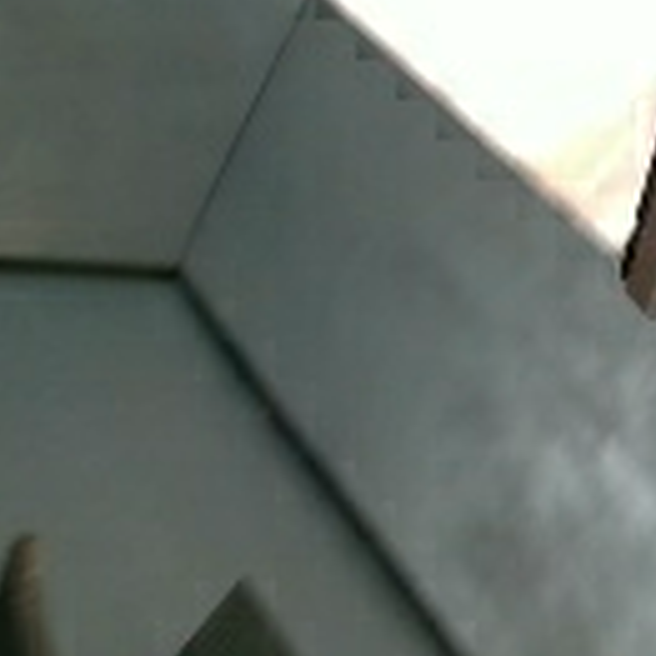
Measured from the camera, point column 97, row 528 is 34 cm away.
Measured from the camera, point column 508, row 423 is 43 cm away.
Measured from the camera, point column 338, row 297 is 48 cm away.
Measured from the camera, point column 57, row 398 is 38 cm away.
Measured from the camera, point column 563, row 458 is 42 cm away.
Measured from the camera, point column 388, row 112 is 55 cm away.
